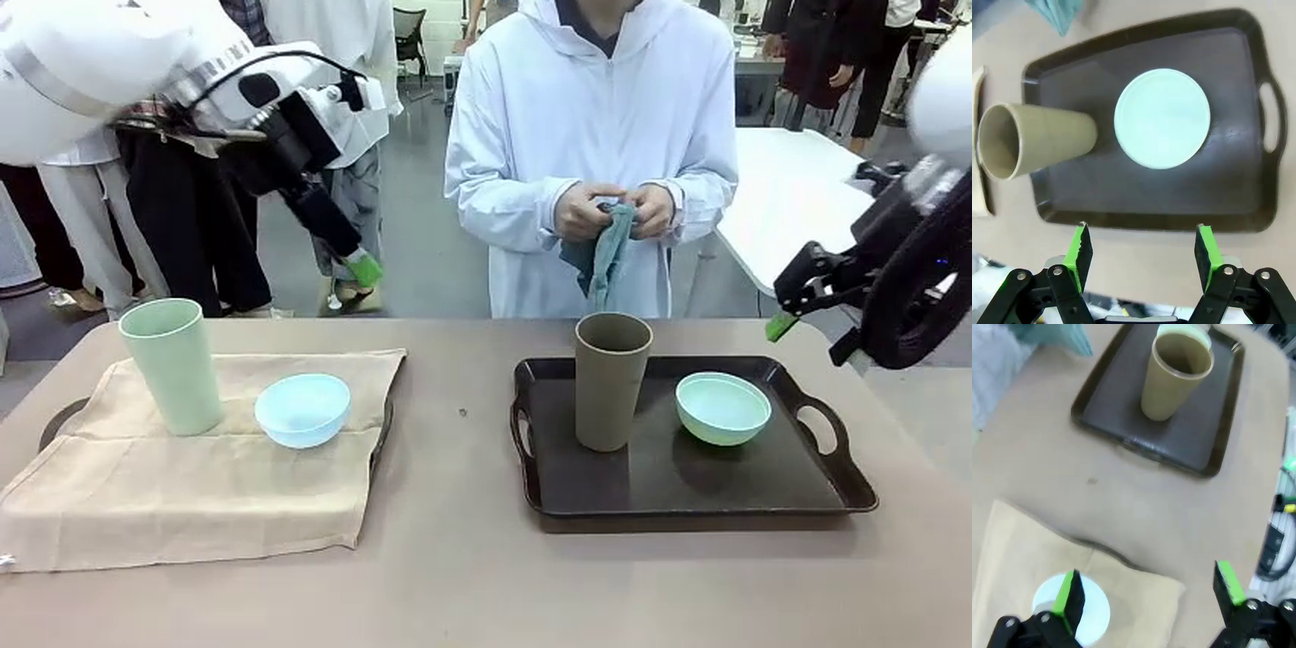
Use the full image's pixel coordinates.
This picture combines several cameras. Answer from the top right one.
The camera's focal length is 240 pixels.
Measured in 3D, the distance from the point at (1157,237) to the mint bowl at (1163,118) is 17.9 cm.
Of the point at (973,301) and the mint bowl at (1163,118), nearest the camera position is the mint bowl at (1163,118).
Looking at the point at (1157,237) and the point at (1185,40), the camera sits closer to the point at (1185,40).
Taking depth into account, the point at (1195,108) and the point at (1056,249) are 37.0 cm apart.
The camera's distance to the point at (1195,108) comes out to 29.0 cm.
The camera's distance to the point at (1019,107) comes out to 23.6 cm.
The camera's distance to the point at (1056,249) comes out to 45.2 cm.
